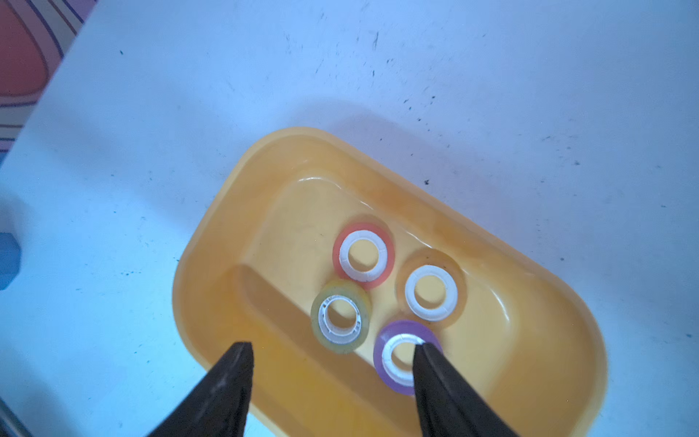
Query: The surface at (246, 397) is how far from the camera?
[A] 19.1 centimeters
[B] 2.0 centimeters
[C] 4.2 centimeters
[D] 9.0 centimeters
Result: [D]
Query: How do the surface at (451, 397) and the surface at (173, 272) compare, which is closer to the camera?
[A] the surface at (173, 272)
[B] the surface at (451, 397)
Result: [B]
Query: what depth is the surface at (521, 418) at
[A] 15.9 centimeters
[B] 8.7 centimeters
Result: [A]
Query: Please tell me whether the surface at (515, 45) or the surface at (133, 177) is farther from the camera.
[A] the surface at (515, 45)
[B] the surface at (133, 177)
Result: [B]
Query: Depth reading at the surface at (506, 295)?
[A] 8.8 centimeters
[B] 40.7 centimeters
[C] 18.9 centimeters
Result: [C]
Query: I need the actual distance from the surface at (246, 397) to the surface at (506, 295), not the on-screen one.
[A] 19.1 centimeters
[B] 33.2 centimeters
[C] 6.4 centimeters
[D] 11.0 centimeters
Result: [A]
Query: Could you work out the distance between the surface at (133, 177) and the surface at (515, 45)?
[A] 36.7 centimeters
[B] 17.3 centimeters
Result: [A]
